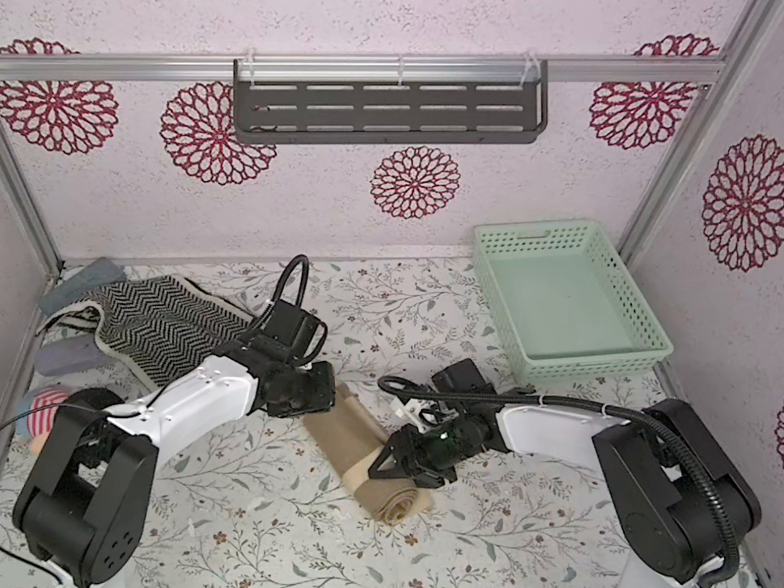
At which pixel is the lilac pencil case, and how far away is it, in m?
(65, 355), 1.073 m
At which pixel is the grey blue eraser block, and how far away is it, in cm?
(103, 272), 118.6 cm
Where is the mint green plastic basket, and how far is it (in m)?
(565, 302), 1.176 m
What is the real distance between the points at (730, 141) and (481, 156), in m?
0.388
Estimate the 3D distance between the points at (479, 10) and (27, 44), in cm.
69.4
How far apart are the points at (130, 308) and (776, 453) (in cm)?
107.3
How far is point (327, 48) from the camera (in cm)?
94.3
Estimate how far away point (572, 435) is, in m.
0.600
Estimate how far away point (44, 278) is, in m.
1.264
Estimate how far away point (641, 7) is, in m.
0.897
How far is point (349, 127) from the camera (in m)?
0.951
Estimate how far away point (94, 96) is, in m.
0.997
